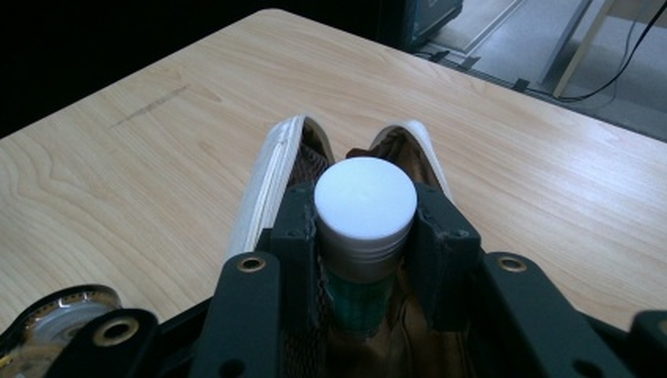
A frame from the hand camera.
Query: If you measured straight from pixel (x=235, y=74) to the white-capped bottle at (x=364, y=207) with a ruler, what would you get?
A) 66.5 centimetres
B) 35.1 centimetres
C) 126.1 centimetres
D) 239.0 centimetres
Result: B)
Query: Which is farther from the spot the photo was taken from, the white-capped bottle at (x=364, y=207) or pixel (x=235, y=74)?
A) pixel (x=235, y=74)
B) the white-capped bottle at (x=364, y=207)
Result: A)
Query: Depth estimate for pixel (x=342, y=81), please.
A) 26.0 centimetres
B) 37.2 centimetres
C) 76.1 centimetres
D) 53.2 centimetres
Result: B)
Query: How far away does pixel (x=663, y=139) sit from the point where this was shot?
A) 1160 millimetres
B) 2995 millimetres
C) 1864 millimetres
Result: A)
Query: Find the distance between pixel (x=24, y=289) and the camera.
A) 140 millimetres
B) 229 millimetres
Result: B)
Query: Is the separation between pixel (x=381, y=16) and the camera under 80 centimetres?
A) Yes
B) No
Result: B)
